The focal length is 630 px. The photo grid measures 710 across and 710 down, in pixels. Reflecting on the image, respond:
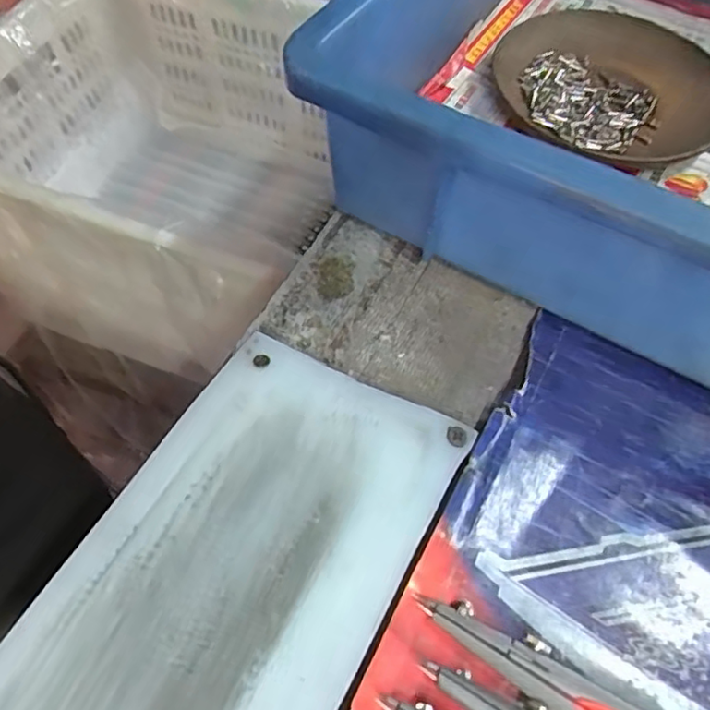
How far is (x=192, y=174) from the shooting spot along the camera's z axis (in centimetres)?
79.9

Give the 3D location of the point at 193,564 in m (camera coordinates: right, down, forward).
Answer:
(-0.051, 0.065, 0.196)

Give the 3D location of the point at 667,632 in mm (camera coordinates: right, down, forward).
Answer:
(98, 87, 200)

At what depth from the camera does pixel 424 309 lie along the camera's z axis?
260 millimetres

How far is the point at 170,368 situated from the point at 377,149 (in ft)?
1.677

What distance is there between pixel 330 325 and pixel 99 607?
128 millimetres

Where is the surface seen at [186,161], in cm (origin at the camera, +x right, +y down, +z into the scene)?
(-22.0, -25.3, 81.0)

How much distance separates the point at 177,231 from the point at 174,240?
1.1cm

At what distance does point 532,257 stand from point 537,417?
0.195 feet

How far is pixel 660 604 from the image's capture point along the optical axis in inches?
8.02

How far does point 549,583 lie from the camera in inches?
8.08

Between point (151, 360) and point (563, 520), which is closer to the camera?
point (563, 520)

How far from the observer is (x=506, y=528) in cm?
21.2

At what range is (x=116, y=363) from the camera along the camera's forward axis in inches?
26.43

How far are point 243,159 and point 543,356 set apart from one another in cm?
66.7

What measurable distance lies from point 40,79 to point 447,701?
0.711 meters

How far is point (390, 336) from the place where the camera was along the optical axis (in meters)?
0.252

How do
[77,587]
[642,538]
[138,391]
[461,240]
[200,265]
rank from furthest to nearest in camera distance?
[138,391], [200,265], [461,240], [642,538], [77,587]

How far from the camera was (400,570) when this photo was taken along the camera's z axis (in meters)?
0.201

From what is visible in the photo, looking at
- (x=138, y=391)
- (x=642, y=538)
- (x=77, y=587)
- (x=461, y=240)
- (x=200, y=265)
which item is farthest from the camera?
(x=138, y=391)

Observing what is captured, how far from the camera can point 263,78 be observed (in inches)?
28.71

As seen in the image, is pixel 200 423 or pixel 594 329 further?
pixel 594 329

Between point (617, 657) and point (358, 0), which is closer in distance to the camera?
point (617, 657)
